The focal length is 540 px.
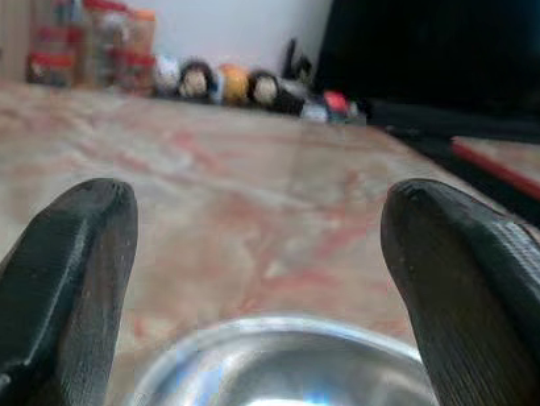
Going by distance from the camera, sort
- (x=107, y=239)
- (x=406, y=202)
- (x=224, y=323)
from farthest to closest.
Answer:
(x=224, y=323)
(x=406, y=202)
(x=107, y=239)

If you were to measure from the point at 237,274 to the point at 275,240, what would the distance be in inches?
3.03

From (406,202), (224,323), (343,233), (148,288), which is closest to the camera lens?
(406,202)

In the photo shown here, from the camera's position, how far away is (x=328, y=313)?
387 mm

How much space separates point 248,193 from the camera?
0.563m

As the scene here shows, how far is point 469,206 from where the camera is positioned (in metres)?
0.087

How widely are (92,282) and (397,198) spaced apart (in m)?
0.058

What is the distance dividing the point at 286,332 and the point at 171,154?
391mm

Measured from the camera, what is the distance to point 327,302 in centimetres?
39.9

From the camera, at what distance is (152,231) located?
442mm

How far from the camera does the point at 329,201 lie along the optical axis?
59.1cm

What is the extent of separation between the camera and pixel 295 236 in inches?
19.25

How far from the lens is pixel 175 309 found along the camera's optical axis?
351mm

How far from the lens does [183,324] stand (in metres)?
0.337

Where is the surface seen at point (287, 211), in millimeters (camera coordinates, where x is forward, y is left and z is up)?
(540, -17, -8)

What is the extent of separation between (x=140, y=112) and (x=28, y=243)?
28.74 inches

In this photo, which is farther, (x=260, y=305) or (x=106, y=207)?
(x=260, y=305)

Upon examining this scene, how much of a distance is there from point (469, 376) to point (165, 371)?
0.581 feet

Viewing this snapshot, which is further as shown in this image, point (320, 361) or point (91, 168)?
point (91, 168)

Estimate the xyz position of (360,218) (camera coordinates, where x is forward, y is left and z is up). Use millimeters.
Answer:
(561, -91, -14)

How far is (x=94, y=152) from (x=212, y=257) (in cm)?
24.1

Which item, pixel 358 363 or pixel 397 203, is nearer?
pixel 397 203

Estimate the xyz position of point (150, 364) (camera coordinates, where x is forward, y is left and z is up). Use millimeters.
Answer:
(229, 51, -68)
